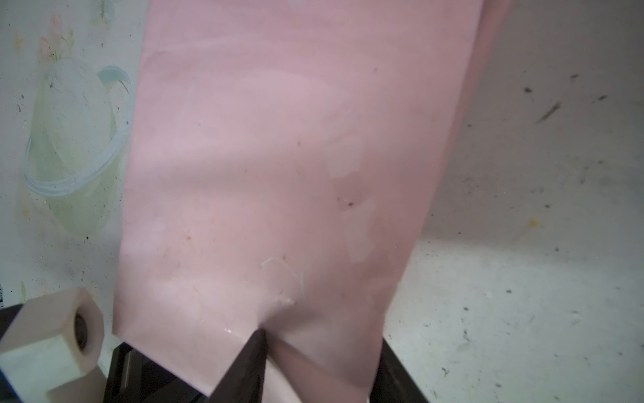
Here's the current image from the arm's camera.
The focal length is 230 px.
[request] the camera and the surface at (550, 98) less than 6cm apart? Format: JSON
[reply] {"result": false}
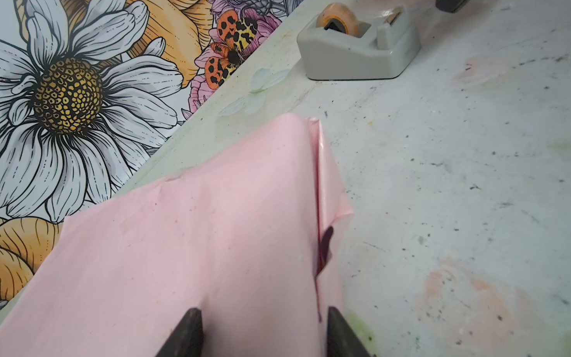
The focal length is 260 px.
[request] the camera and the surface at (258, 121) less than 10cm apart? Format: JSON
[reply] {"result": false}
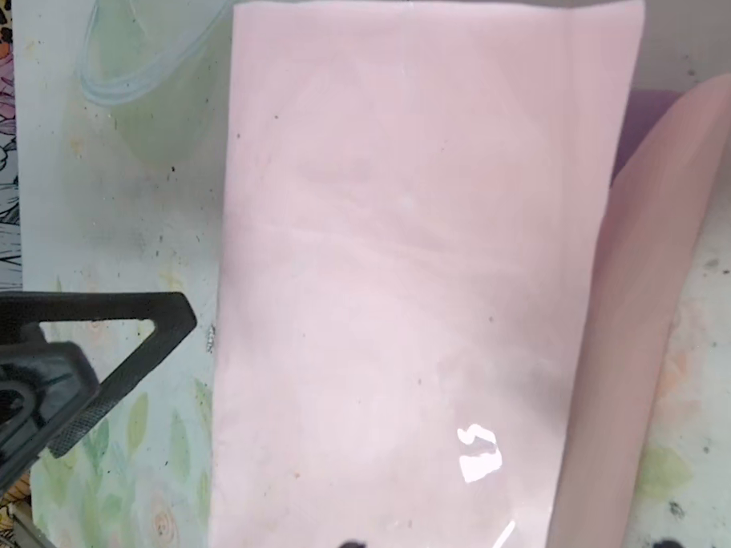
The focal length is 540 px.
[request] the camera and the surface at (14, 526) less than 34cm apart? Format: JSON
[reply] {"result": false}
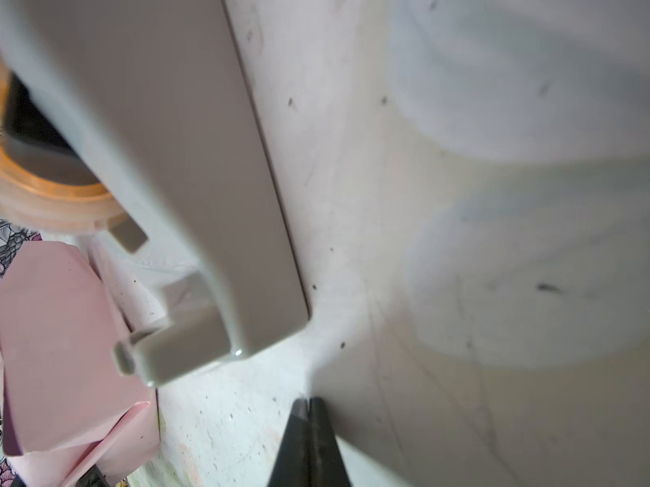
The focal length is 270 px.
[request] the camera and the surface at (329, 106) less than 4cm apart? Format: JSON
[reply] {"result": false}
